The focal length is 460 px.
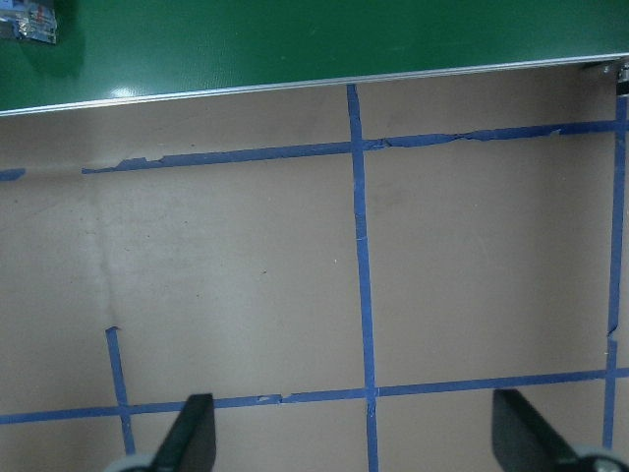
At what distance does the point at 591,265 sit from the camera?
433 millimetres

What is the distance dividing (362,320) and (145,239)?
0.716ft

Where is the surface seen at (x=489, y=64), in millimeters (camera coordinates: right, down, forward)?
(125, -124, 330)

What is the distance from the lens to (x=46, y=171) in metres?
0.415

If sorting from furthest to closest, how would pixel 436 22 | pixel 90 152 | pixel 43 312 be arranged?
pixel 43 312 > pixel 90 152 > pixel 436 22

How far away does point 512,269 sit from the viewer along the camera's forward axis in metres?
0.433

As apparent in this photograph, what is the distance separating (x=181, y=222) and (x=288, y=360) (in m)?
0.168

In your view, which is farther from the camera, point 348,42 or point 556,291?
point 556,291

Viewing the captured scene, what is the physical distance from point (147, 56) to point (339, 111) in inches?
6.41

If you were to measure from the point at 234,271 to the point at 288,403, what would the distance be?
0.475ft

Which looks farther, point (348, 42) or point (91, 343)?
point (91, 343)

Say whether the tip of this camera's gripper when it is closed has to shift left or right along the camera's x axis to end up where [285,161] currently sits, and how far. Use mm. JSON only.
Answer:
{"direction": "left", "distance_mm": 40}

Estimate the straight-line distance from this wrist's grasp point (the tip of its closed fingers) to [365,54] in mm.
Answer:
255

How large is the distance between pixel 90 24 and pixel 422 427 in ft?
1.506

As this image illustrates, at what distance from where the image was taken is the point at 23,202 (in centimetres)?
42.0

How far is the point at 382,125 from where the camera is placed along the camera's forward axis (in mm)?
409

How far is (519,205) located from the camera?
0.423m

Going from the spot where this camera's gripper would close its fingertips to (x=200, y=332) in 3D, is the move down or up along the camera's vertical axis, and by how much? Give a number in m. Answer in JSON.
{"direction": "down", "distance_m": 0.036}

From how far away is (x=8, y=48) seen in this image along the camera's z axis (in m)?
0.332

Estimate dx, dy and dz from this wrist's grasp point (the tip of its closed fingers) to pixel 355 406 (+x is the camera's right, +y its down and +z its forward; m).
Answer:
(0.027, 0.113, 0.298)

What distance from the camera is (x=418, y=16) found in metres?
0.327

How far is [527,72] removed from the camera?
402 millimetres

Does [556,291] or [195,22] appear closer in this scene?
[195,22]

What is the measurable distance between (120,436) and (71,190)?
25.0 centimetres

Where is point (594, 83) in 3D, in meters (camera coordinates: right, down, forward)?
(0.246, -0.136, 0.403)

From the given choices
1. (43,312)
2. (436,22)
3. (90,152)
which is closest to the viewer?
(436,22)

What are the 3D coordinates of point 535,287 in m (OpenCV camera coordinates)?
(0.209, 0.049, 0.437)
